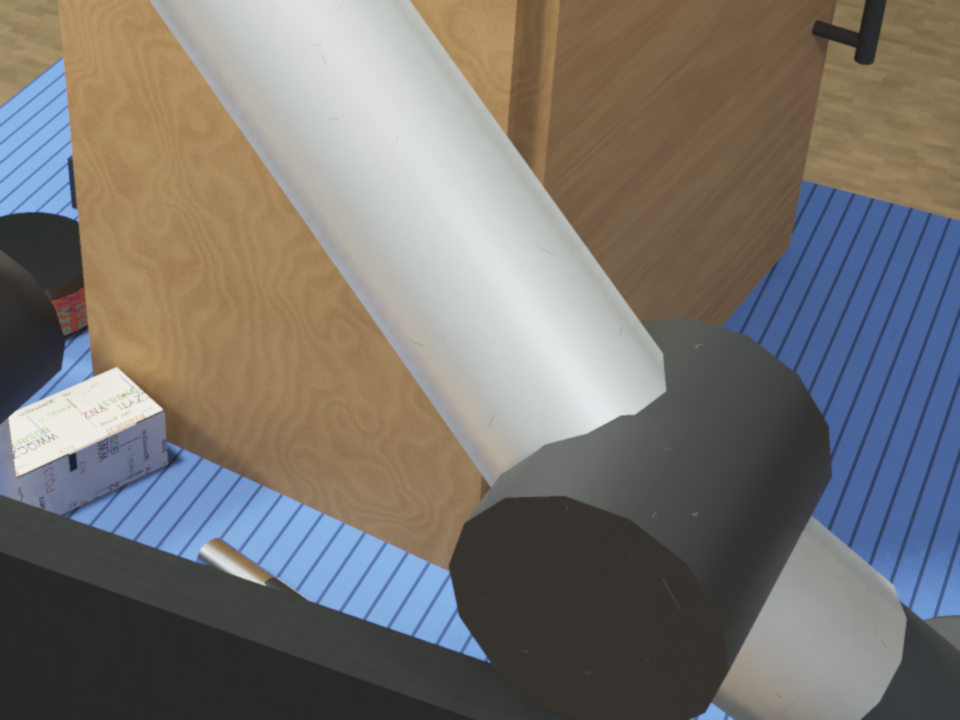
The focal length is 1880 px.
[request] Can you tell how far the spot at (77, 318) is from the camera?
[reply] 1019 millimeters
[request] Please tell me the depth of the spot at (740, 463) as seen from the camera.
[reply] 426 millimeters
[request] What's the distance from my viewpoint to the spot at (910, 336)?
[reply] 1069 millimeters
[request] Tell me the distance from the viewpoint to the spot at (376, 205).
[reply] 436 millimeters
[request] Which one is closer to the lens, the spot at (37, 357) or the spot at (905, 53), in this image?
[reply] the spot at (37, 357)
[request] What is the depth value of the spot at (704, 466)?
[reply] 421 millimeters
